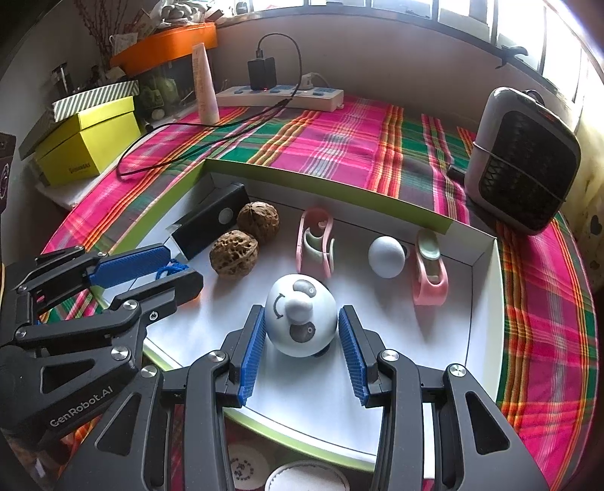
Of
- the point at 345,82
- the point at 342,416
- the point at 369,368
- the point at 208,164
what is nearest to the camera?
the point at 369,368

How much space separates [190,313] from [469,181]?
0.27 metres

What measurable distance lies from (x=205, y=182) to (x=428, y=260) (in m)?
0.19

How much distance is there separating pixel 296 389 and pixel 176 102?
23.33 inches

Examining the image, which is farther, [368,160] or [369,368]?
[368,160]

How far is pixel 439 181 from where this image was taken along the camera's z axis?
8.18 inches

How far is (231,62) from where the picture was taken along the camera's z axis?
1.397 feet

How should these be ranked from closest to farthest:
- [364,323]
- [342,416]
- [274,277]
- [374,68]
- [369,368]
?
[369,368] → [342,416] → [364,323] → [274,277] → [374,68]

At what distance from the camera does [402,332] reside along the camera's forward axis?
123 mm

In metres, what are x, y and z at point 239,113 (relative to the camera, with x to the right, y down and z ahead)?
(-0.107, -0.246, 0.348)

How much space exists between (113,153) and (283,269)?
0.42 m

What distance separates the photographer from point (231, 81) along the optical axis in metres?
0.47

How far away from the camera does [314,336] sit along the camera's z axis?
0.11 metres

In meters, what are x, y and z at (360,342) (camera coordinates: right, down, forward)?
(0.024, 0.036, 0.086)

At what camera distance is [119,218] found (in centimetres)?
20.0

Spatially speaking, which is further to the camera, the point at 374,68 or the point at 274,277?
the point at 374,68

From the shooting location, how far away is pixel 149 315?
88 millimetres

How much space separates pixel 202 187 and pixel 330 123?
211 mm

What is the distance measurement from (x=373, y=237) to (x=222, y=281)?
0.365 feet

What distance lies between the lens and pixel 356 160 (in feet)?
0.76

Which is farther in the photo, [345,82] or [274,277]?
[345,82]

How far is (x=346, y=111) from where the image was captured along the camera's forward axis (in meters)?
0.33

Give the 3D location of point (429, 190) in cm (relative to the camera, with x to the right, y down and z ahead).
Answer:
(13.0, -6.3, 20.3)
